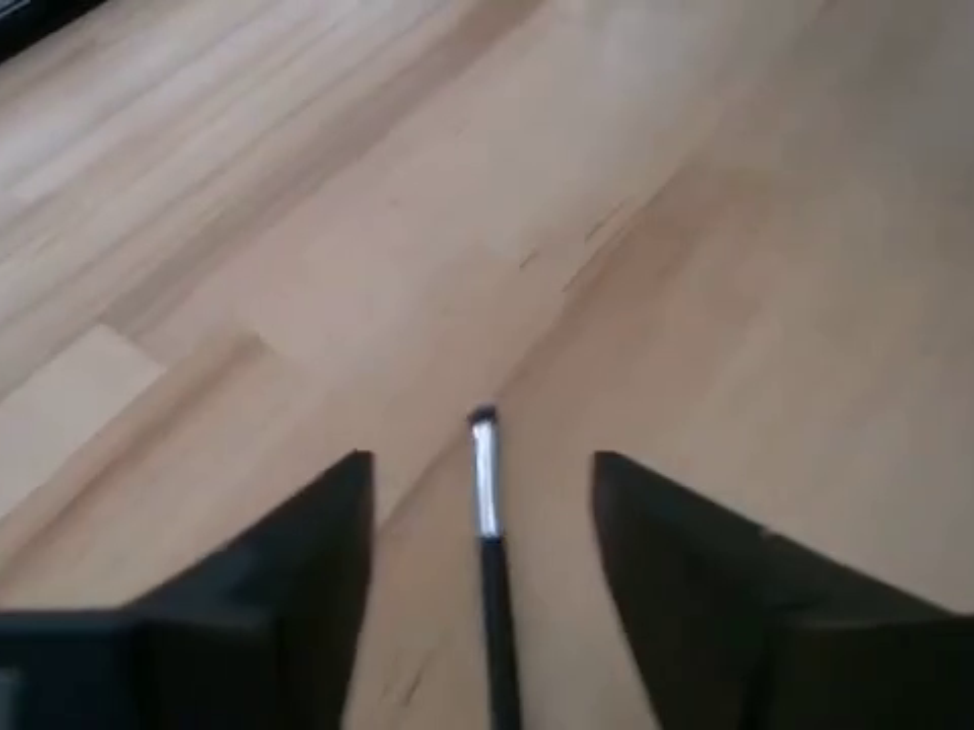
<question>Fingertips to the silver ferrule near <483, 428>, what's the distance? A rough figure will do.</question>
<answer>about 6 cm</answer>
